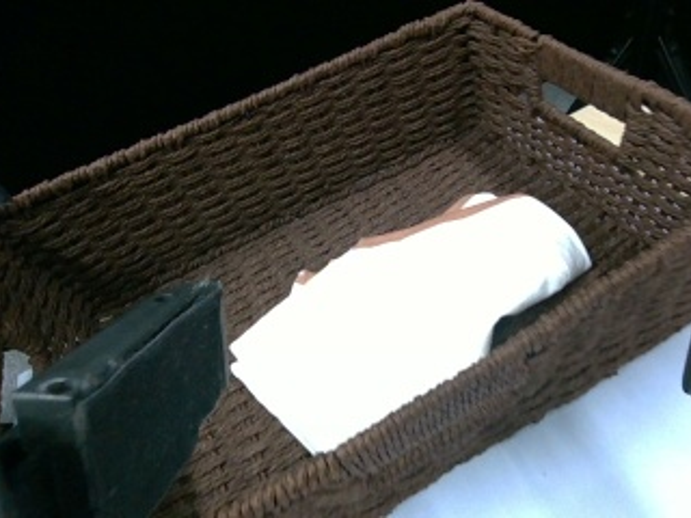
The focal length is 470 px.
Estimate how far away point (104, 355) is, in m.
0.062
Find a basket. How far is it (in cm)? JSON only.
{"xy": [415, 124], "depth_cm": 41.0}
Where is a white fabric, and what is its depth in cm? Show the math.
Pixel: (378, 329)
Opposite edges: (259, 398), (559, 218)
Span in the image = sqrt((559 - 259)**2 + (398 - 218)**2) = 350 px
Physical span ~ 23.4 cm
Depth = focal length * physical span / span in the image = 470 * 23.4 / 350 = 31.4 cm
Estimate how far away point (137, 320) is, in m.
0.071
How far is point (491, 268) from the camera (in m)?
0.315
